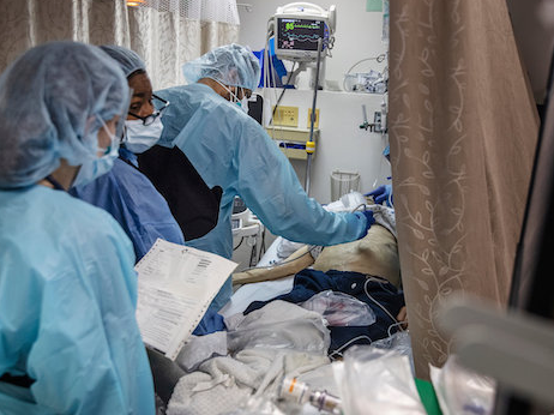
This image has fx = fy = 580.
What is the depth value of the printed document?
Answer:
4.3 feet.
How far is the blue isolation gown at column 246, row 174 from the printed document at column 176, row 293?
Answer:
2.0 feet.
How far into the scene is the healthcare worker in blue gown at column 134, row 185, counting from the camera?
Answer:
5.0 feet.
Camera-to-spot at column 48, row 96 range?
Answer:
3.5 feet.
